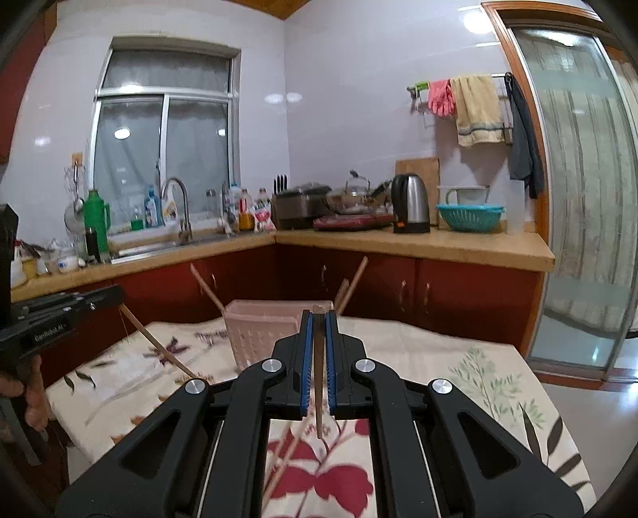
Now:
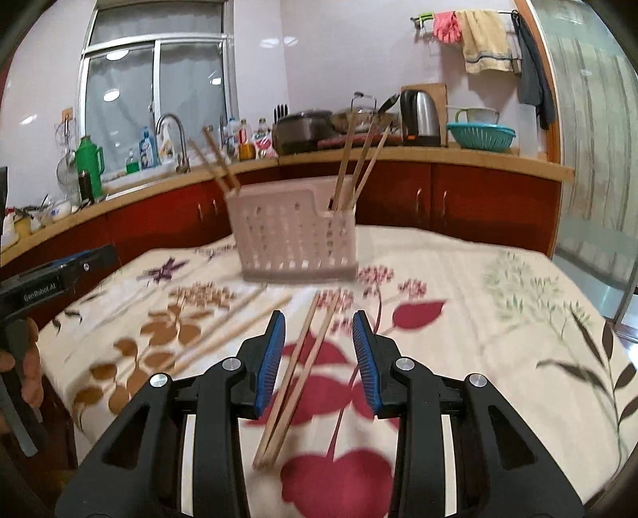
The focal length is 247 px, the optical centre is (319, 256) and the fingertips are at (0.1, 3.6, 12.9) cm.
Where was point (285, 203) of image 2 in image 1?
[273, 330]
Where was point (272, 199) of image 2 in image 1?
[262, 323]
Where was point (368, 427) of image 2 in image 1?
[326, 503]
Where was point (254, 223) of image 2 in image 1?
[246, 337]
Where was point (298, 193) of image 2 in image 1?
[284, 324]
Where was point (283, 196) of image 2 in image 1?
[271, 325]
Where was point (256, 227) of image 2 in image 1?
[248, 338]
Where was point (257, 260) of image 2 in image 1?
[249, 360]
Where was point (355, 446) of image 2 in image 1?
[314, 514]
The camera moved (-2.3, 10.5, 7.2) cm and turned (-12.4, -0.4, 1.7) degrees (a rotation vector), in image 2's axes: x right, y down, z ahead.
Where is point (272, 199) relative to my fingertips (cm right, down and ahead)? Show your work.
In image 1: (262, 323)
Lens distortion: too large to triangulate
Depth by eye ~ 31.5 cm
Right of the camera ~ -6.1 cm
Down from the camera ~ -7.6 cm
Offset = (right, down, depth) - fingertips = (-6.1, -7.6, 31.5) - (0.1, 3.6, 12.9) = (-6.2, -11.2, 18.6) cm
If I closed now, would that point be between the fingertips? no
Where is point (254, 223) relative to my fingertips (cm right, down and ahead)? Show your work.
In image 1: (246, 337)
Lens distortion: too large to triangulate
Depth by eye ~ 33.7 cm
Right of the camera ~ -9.2 cm
Down from the camera ~ -4.7 cm
Offset = (right, down, depth) - fingertips = (-9.2, -4.7, 33.7) - (0.1, 3.6, 12.9) = (-9.3, -8.3, 20.8) cm
If I closed now, would that point be between the fingertips? no
